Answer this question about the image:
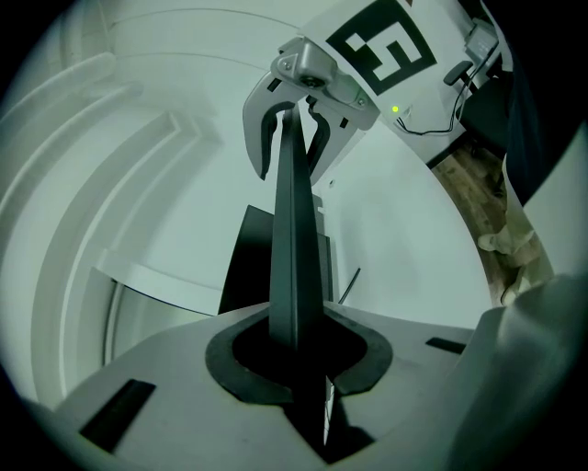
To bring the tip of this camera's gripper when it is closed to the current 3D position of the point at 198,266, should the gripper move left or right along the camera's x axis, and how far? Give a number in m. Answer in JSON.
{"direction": "left", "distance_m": 0.404}

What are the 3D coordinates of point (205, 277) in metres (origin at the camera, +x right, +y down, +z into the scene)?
(-0.364, 0.172, 0.501)

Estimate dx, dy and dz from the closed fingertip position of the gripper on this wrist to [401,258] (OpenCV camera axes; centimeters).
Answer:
(35.7, 2.7, 29.2)

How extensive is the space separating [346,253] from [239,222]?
0.548m

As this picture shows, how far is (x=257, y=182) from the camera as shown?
0.823m

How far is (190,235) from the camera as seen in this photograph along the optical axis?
0.536 metres

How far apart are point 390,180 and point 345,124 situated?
0.563 metres

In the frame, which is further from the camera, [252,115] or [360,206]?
[360,206]

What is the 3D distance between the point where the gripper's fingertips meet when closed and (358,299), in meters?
0.503

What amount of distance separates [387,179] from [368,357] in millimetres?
695

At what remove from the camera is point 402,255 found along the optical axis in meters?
0.403

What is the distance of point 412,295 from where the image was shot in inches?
13.10

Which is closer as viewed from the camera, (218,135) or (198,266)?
(198,266)

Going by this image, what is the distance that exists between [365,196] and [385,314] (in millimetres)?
526

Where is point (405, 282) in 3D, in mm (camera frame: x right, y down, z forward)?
(357, 153, 365)

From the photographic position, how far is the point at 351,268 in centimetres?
58.6

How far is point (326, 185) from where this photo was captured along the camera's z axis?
1001mm

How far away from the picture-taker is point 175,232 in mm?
506

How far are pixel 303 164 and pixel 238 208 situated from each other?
659 mm

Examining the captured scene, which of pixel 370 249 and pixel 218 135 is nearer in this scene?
pixel 370 249

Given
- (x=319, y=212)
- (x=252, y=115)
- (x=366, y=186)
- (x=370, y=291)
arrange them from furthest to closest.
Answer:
(x=319, y=212), (x=366, y=186), (x=370, y=291), (x=252, y=115)

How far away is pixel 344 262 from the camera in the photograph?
63.1 cm

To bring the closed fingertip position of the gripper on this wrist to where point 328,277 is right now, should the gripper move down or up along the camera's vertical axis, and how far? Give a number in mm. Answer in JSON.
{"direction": "down", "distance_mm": 111}

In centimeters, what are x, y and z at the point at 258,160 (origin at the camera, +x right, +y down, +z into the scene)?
(-4.2, -8.7, 14.8)

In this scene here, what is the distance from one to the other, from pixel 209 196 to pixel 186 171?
0.768ft

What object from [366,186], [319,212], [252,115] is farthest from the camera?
[319,212]

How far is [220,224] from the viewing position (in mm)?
616
